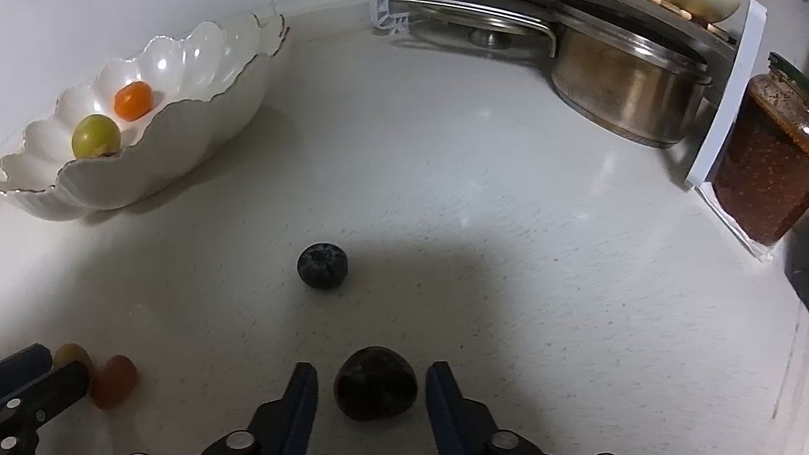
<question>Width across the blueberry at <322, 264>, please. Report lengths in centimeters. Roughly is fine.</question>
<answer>2 cm</answer>
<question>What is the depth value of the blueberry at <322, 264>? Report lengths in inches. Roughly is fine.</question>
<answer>6 in</answer>
